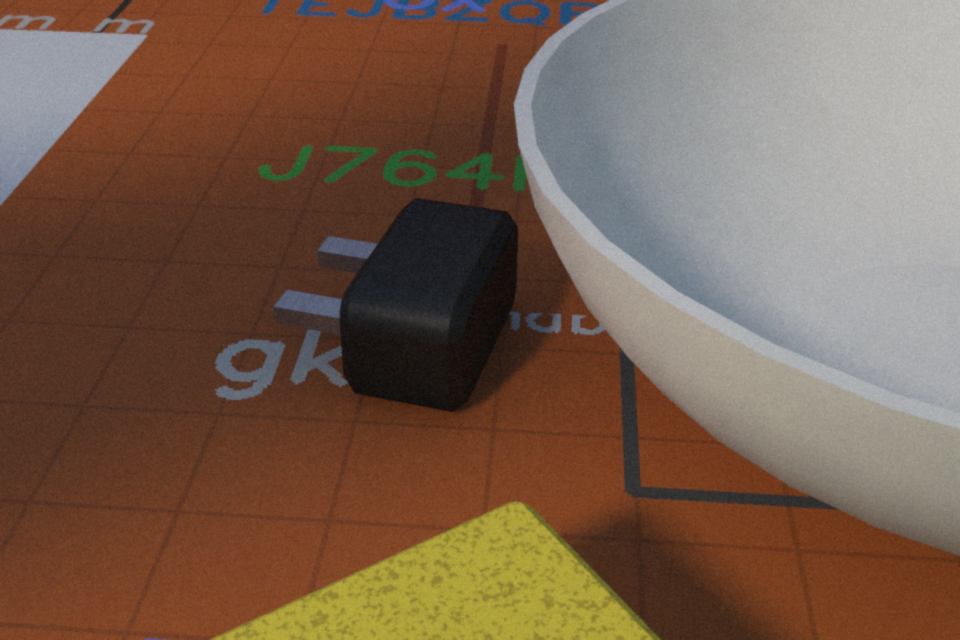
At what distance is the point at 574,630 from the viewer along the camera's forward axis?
0.459 feet

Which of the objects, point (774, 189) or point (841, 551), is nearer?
point (841, 551)

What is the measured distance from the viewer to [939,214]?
0.27 metres

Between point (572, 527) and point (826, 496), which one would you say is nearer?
point (826, 496)

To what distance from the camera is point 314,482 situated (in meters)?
0.20

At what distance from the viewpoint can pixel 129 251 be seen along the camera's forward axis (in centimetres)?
26.9

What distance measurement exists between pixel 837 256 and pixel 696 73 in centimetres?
5.3

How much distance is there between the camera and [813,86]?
0.907 feet

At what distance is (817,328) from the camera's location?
239 millimetres

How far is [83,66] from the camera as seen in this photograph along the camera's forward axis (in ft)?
1.18

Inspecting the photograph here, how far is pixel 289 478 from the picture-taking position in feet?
0.68

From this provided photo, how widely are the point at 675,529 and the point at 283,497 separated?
2.70 inches

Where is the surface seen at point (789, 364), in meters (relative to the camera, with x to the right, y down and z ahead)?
(0.038, 0.005, 0.140)

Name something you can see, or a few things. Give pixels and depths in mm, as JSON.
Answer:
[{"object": "charger", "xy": [417, 302], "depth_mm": 208}]

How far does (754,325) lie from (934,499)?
0.319ft

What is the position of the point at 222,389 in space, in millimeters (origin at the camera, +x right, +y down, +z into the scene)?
(-51, 14, 227)

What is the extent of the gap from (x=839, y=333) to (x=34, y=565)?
0.16 metres

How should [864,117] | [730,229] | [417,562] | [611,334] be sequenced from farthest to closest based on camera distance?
[864,117]
[730,229]
[611,334]
[417,562]
